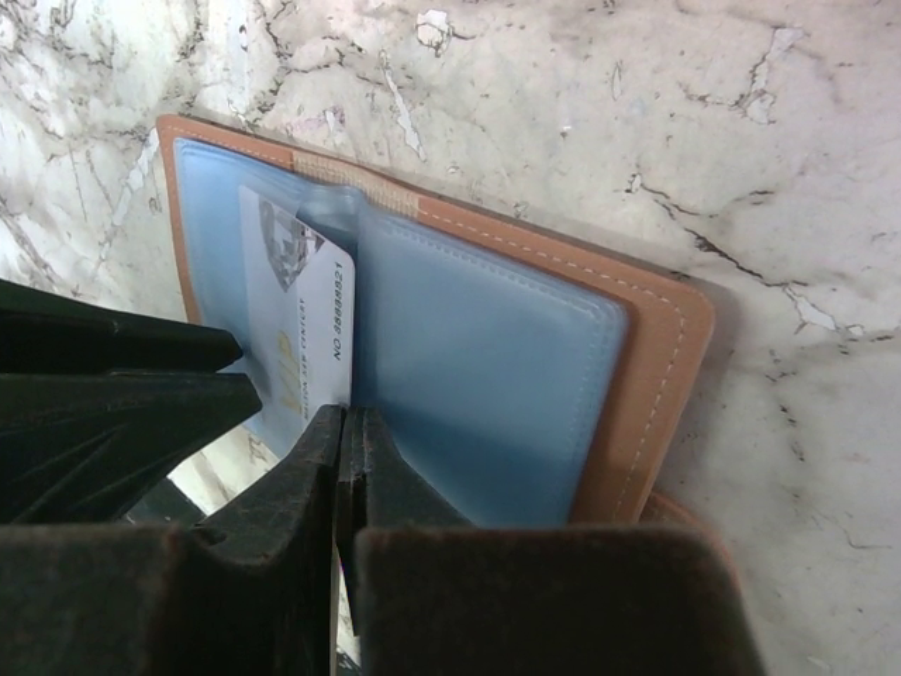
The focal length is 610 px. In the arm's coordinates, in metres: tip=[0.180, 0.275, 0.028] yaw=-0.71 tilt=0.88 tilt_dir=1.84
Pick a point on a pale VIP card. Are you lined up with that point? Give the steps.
Pale VIP card: at (300, 275)
Going straight down, the gripper lands at: (395, 394)
Gap right in the picture ≈ -0.020 m
Gap up in the picture ≈ 0.031 m
Picture right, in the arm's axes = (cos(yaw), sin(yaw)) = (cos(-0.71), sin(-0.71)) = (0.758, -0.652)
Picture up, in the arm's axes = (-sin(yaw), cos(yaw)) = (0.652, 0.758)
Move = gap right × picture right + gap up × picture up = -0.020 × (0.758, -0.652) + 0.031 × (0.652, 0.758) = (0.005, 0.037) m
Target = tip + move = (0.180, 0.275) + (0.005, 0.037) = (0.185, 0.312) m
Length of the move = √(0.005² + 0.037²) = 0.037 m
Lined up (within 0.02 m)? 0.037 ≥ 0.02, so no
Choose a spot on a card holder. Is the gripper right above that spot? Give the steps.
Card holder: at (486, 341)
Going straight down, the gripper lands at: (395, 394)
Gap right in the picture ≈ 0.033 m
Gap up in the picture ≈ 0.029 m
Picture right, in the arm's axes = (cos(yaw), sin(yaw)) = (cos(-0.71), sin(-0.71)) = (0.758, -0.652)
Picture up, in the arm's axes = (-sin(yaw), cos(yaw)) = (0.652, 0.758)
Move = gap right × picture right + gap up × picture up = 0.033 × (0.758, -0.652) + 0.029 × (0.652, 0.758) = (0.044, 0.000) m
Target = tip + move = (0.180, 0.275) + (0.044, 0.000) = (0.224, 0.275) m
Length of the move = √(0.044² + 0.000²) = 0.044 m
Lined up (within 0.02 m)? 0.044 ≥ 0.02, so no
